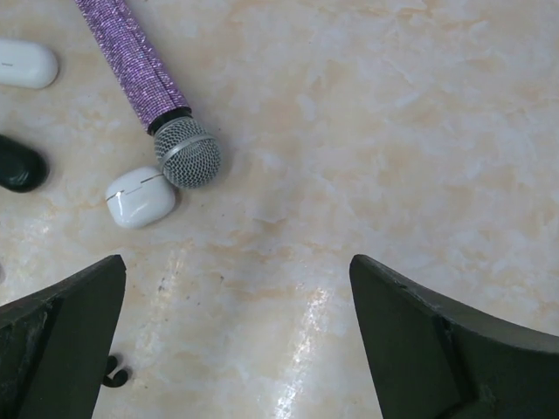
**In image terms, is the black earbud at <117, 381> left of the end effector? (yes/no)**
Yes

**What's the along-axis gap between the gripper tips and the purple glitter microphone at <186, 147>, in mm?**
That'd be 135 millimeters.

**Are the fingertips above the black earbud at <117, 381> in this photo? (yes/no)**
Yes.

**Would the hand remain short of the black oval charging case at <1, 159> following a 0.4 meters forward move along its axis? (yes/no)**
No

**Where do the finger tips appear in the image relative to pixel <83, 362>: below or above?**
In the image, the finger tips are above pixel <83, 362>.

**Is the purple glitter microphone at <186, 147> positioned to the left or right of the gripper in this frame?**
Hmm, left.

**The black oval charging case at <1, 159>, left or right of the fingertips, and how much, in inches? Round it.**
I'd say 8 inches to the left.

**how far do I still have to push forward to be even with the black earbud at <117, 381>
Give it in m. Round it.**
Approximately 0.01 meters.

